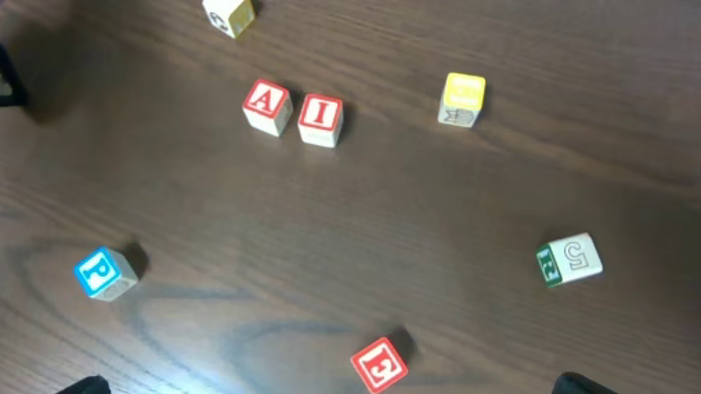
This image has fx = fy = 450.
Work out how far the white cube at column 321, row 119 is from the camera's viewpoint.
36.1 centimeters.
Would the white cube at column 321, row 119 go between two walls 7.5 centimeters apart? (Y/N)
Y.
